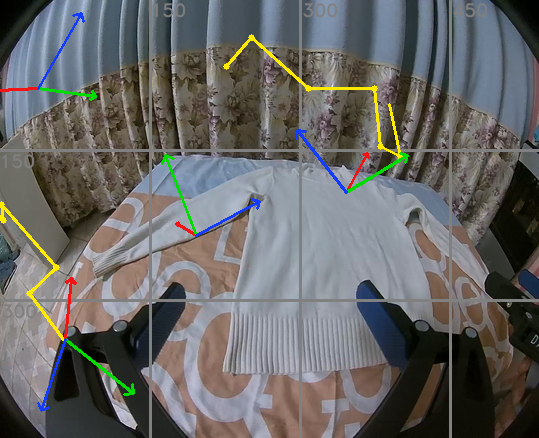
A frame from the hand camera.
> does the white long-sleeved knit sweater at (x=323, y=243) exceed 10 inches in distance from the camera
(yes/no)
Yes
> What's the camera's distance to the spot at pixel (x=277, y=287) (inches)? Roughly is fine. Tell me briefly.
Depth: 12 inches.
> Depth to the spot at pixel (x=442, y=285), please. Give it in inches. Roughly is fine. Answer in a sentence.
Its depth is about 12 inches.
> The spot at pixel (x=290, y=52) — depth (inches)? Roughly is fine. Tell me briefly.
22 inches from the camera.
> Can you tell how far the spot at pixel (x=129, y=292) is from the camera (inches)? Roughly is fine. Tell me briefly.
Somewhere near 11 inches.
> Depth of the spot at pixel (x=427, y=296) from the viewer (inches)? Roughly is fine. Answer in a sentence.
The camera is 11 inches from the spot at pixel (x=427, y=296).
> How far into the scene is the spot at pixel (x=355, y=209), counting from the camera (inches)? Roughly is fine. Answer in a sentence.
It's about 19 inches away.
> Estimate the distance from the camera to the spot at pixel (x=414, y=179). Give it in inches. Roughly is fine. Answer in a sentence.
Its depth is about 29 inches.
